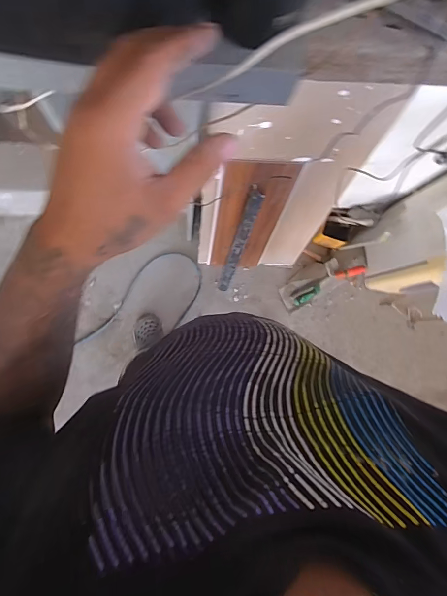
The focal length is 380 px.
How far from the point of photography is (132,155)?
0.22 metres

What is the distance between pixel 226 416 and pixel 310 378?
0.340ft

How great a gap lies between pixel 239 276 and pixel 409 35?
3.964 feet

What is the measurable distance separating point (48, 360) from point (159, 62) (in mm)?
247

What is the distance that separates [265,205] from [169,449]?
97.9 centimetres

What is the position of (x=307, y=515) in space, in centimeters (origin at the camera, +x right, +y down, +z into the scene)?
(4.6, 12.0, 20.9)

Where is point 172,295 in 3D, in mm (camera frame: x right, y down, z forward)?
(-205, -9, 1520)

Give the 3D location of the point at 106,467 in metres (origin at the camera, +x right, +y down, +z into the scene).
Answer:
(-0.075, 0.108, 0.244)

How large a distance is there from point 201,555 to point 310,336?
140.7 centimetres

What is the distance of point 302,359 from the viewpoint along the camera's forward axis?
39.6cm

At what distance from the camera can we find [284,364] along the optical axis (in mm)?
381

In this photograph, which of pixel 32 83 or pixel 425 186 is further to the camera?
pixel 425 186

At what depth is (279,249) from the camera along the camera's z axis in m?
1.45

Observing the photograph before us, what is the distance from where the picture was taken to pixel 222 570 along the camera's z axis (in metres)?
0.19

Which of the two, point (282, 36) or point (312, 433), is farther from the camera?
point (312, 433)

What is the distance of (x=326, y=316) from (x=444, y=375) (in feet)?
1.93

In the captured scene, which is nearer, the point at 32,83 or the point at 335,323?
the point at 32,83

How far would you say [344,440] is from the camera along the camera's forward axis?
0.27 m

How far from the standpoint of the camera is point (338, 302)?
1565 mm

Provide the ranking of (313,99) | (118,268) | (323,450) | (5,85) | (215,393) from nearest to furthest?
(323,450)
(215,393)
(5,85)
(313,99)
(118,268)

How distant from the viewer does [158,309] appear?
59.69 inches

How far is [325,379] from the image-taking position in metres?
0.35

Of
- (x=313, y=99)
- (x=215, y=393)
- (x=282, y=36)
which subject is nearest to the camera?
(x=282, y=36)
